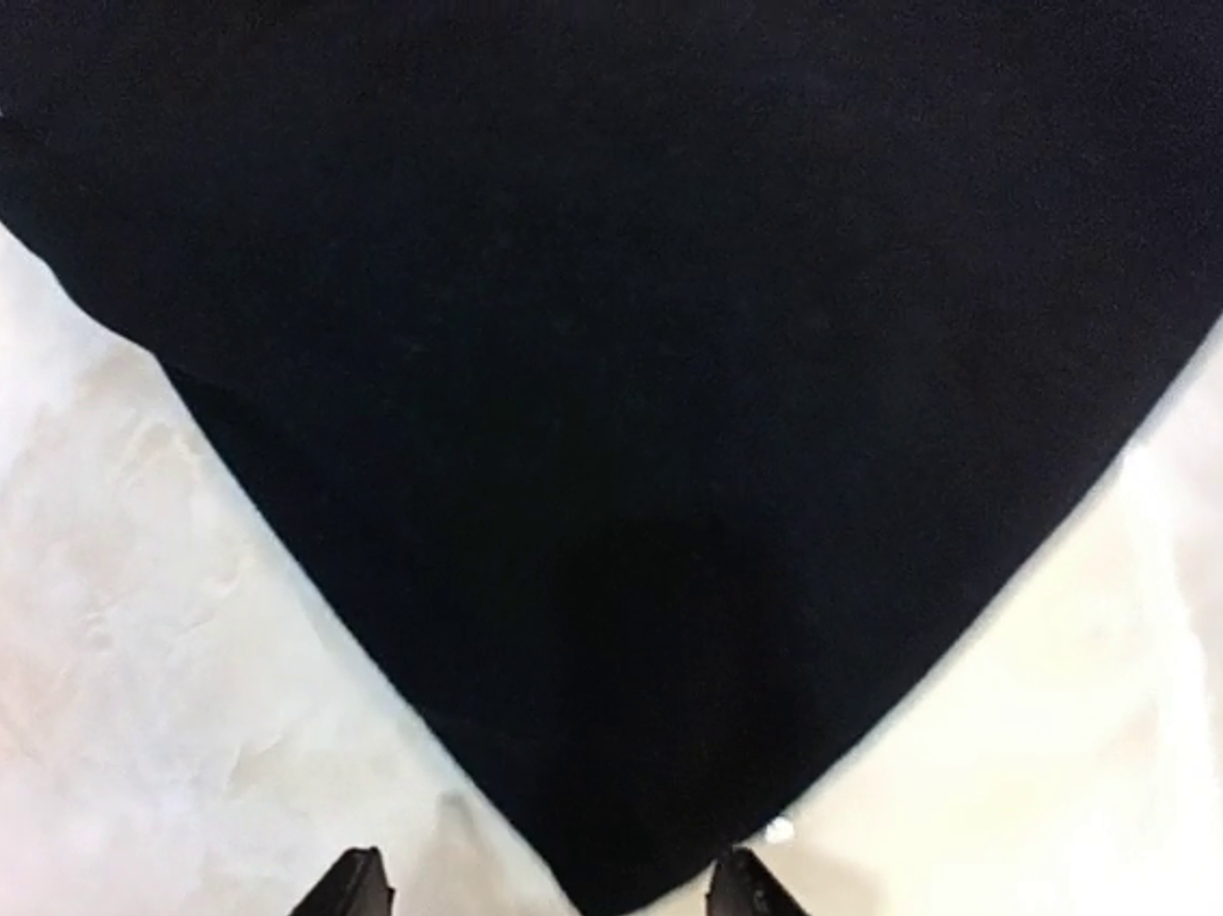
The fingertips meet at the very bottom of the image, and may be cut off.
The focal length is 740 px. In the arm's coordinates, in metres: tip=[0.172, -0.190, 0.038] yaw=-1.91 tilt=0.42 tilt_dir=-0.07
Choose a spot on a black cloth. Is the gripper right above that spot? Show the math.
Black cloth: at (660, 357)
Spot straight below the gripper: (570, 791)
Error right in the image ≈ 0.015 m
Error up in the image ≈ 0.077 m
Image right, in the arm's axes = (cos(yaw), sin(yaw)) = (cos(-1.91), sin(-1.91)) = (-0.333, -0.943)
Image up, in the arm's axes = (-sin(yaw), cos(yaw)) = (0.943, -0.333)
Move = error right · image right + error up · image up = 0.015 · (-0.333, -0.943) + 0.077 · (0.943, -0.333) = (0.068, -0.040) m
Target = tip + move = (0.172, -0.190) + (0.068, -0.040) = (0.240, -0.230) m
Distance to move = √(0.068² + (-0.040)²) = 0.079 m
Lined up (within 0.02 m)? 0.079 ≥ 0.02, so no
